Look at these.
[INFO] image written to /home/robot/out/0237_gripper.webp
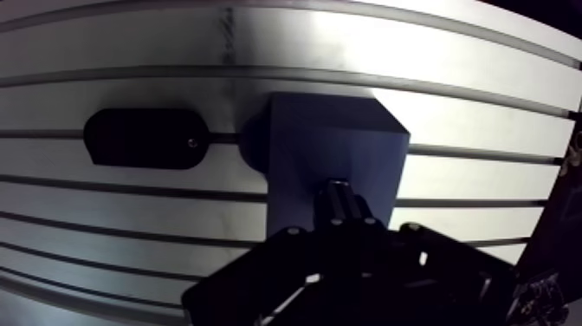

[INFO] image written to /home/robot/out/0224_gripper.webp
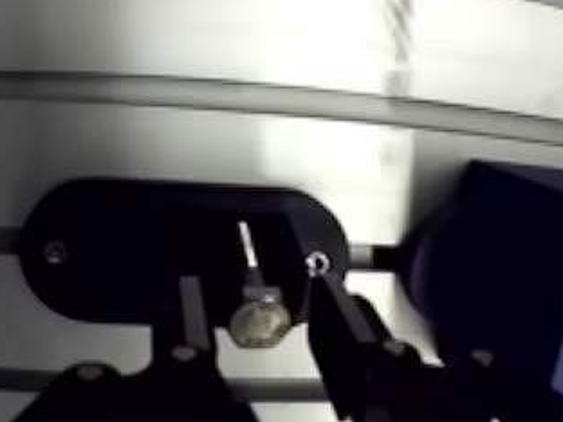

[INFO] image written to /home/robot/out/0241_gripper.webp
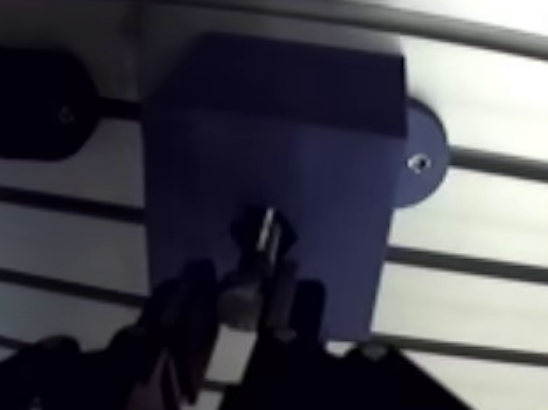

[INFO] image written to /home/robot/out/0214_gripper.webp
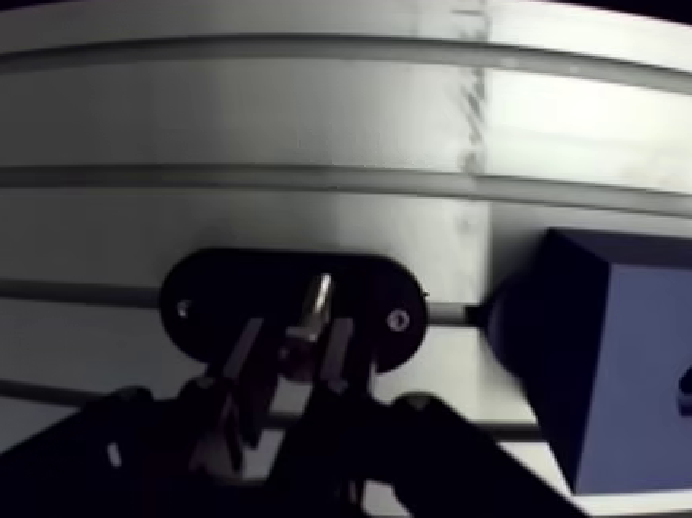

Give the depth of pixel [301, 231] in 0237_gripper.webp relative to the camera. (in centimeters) 13.1
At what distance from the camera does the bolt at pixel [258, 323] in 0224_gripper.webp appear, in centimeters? 17.7
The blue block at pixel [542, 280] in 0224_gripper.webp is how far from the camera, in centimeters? 19.0
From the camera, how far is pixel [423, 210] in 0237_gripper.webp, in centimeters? 27.3
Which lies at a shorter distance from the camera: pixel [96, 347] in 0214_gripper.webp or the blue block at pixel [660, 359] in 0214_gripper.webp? blue block at pixel [660, 359] in 0214_gripper.webp
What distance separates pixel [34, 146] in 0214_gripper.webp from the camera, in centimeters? 23.3
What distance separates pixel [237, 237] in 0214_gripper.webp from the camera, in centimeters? 23.4
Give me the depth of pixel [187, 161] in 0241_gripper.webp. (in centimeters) 19.3
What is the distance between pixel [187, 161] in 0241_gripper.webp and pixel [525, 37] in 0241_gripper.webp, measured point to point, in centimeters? 13.1
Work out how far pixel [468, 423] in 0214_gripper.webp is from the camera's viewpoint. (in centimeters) 12.0
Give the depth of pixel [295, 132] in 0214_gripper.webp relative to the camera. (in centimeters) 22.4
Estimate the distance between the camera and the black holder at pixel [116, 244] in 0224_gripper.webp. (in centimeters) 20.5
